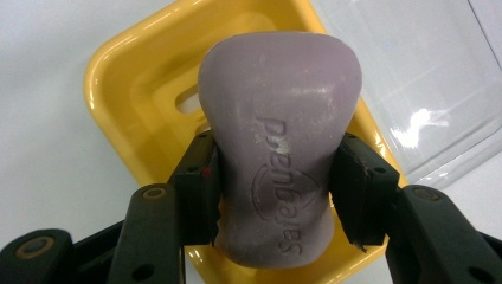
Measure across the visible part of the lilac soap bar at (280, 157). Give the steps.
True size ≈ 7.4 cm
Endpoints: (280, 32), (280, 266)
Size in pixels = 266 − 32 = 234 px
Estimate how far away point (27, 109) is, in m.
0.124
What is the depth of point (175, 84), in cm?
11.8
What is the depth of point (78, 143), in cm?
12.7
